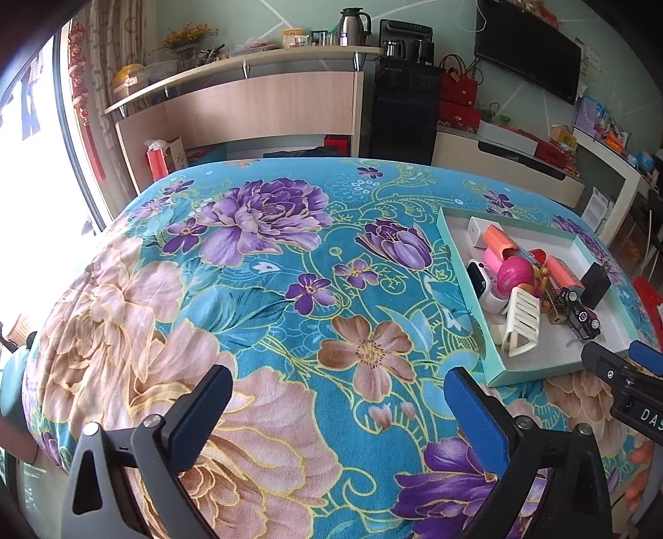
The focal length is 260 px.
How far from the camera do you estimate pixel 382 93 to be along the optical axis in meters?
0.94

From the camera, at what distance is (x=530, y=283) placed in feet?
0.59

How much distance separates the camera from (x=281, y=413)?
0.530 feet

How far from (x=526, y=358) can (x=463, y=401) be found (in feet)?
0.53

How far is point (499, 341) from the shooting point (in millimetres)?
191

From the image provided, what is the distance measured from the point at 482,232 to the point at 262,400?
297 mm

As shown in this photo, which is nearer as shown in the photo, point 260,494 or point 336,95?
point 260,494

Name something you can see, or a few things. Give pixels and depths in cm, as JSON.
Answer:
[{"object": "flowered cloth", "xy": [257, 290], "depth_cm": 23.5}]

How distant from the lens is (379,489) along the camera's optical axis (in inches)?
4.99

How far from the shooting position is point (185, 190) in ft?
1.25

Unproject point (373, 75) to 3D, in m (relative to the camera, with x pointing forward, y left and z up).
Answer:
(1.026, -0.207, 1.209)

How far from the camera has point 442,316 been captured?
21.8 centimetres

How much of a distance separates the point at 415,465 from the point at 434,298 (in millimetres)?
154

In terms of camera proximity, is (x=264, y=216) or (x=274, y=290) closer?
(x=274, y=290)

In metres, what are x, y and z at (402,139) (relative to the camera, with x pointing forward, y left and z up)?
(1.122, -0.342, 0.793)

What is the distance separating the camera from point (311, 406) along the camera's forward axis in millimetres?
166

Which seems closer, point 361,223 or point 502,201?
point 361,223

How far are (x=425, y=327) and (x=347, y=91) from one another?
4.588 feet
